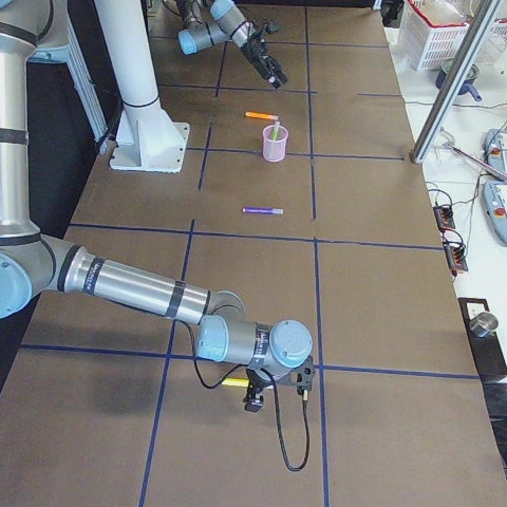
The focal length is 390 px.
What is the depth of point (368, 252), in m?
1.21
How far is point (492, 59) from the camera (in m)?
1.99
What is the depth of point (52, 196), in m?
1.35
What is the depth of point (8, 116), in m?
0.56
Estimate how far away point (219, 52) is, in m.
1.88
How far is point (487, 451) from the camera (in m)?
0.89
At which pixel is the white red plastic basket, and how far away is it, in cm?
(433, 33), 180.1 cm
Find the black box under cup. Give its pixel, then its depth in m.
(488, 353), 1.065 m
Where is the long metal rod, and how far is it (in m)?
(464, 154), 1.591 m
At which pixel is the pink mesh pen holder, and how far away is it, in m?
(274, 144), 1.408 m
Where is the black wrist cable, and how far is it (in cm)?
(196, 374), 100.0 cm
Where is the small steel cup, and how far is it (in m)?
(482, 325), 1.078 m
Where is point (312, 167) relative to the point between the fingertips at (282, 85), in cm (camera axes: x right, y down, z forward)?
12.3, 24.2, 14.4
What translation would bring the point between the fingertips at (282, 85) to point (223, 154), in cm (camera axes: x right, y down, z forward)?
-20.3, 18.9, 17.2
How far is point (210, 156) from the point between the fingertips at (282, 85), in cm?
36.0
